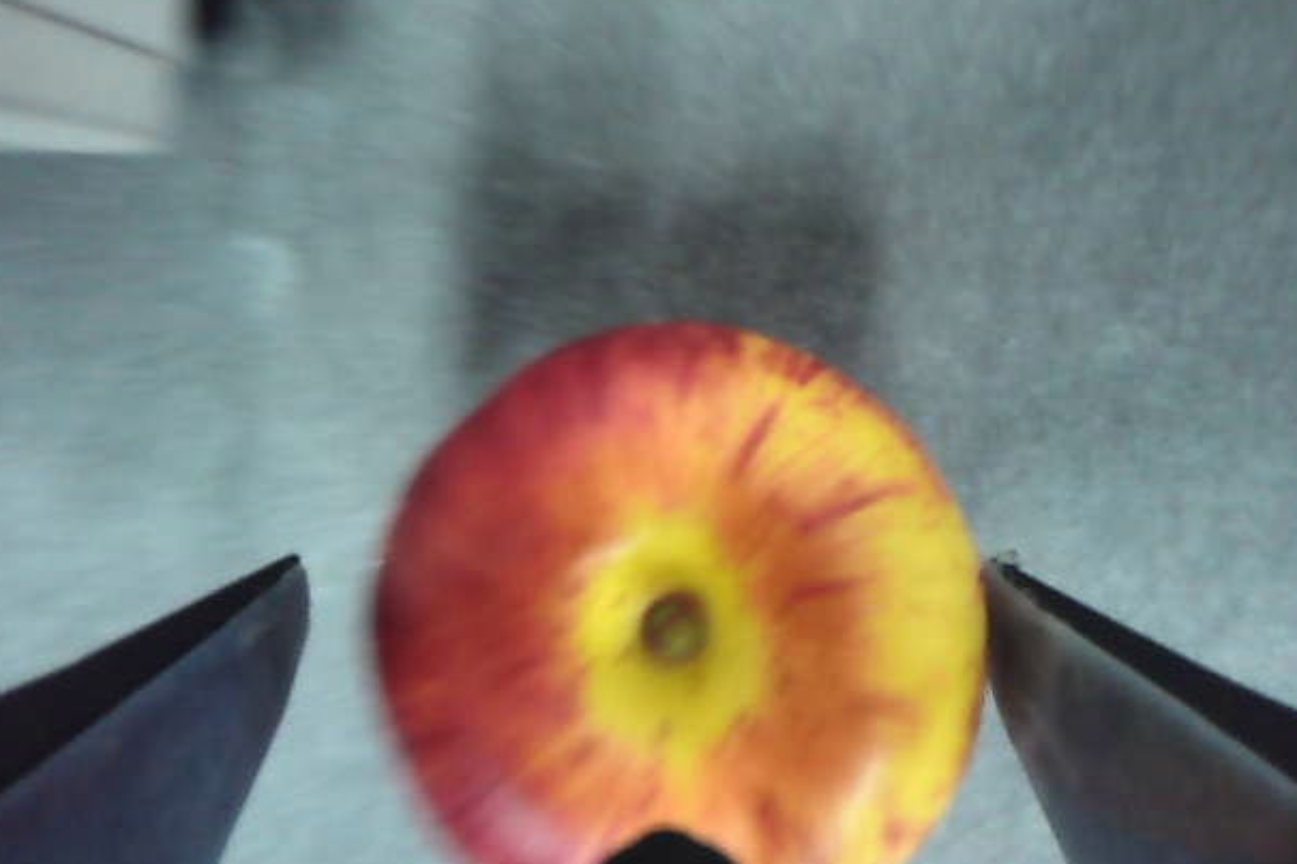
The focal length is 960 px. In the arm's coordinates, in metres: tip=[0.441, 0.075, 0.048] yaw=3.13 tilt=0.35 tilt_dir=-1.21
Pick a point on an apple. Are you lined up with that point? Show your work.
Apple: at (680, 635)
Going straight down, the gripper lands at: (652, 582)
Offset right in the picture ≈ 0.006 m
Offset up in the picture ≈ 0.001 m
Picture right, in the arm's axes = (cos(yaw), sin(yaw)) = (cos(3.13), sin(3.13)) = (-1.000, 0.012)
Picture up, in the arm's axes = (-sin(yaw), cos(yaw)) = (-0.012, -1.000)
Move = offset right × picture right + offset up × picture up = 0.006 × (-1.000, 0.012) + 0.001 × (-0.012, -1.000) = (-0.006, -0.001) m
Target = tip + move = (0.441, 0.075) + (-0.006, -0.001) = (0.435, 0.074) m
Distance to move = √((-0.006)² + (-0.001)²) = 0.006 m
Lined up (within 0.02 m)? 0.006 < 0.02, so yes
